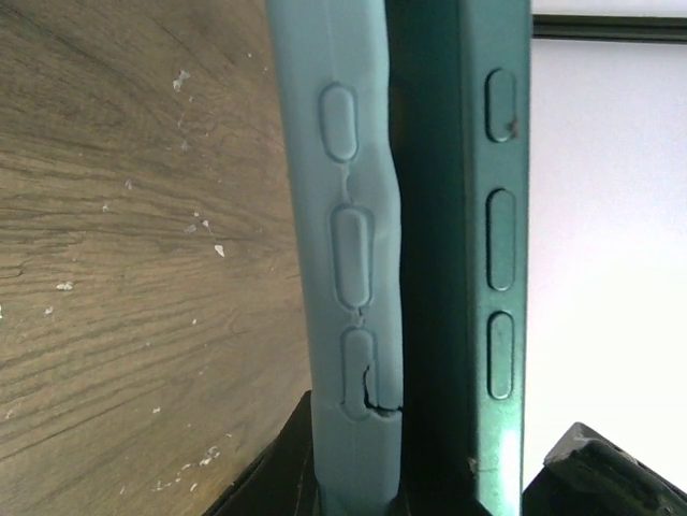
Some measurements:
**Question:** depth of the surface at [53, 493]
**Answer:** 0.259 m

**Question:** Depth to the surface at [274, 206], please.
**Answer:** 0.493 m

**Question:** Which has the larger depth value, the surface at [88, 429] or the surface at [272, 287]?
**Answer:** the surface at [272, 287]

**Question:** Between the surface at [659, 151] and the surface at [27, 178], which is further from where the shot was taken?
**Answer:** the surface at [659, 151]

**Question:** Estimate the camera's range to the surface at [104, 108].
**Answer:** 0.247 m

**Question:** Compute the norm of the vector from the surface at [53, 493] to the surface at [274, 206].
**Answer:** 0.328 m

